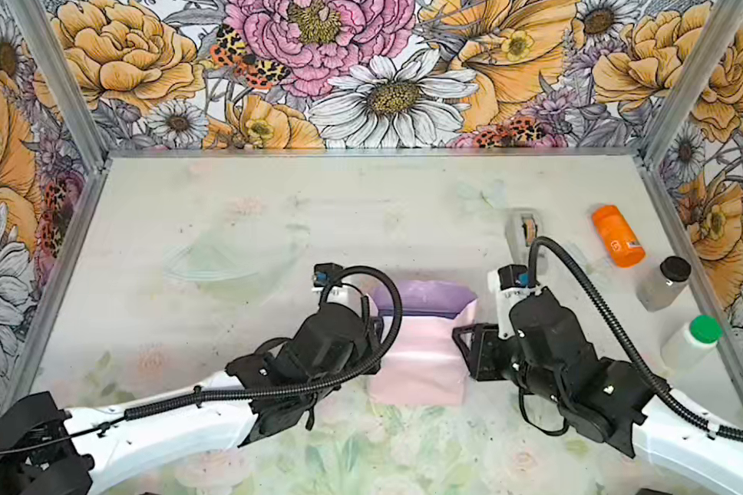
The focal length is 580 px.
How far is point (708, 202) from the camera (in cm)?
110.5
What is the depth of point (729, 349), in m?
1.008
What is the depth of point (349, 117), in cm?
122.5
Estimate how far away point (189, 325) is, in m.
0.988
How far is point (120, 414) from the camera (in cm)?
49.2
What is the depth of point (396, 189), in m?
1.206
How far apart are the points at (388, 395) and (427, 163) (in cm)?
54.6
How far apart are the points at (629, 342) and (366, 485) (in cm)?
45.1
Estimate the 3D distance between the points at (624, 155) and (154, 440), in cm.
114.0
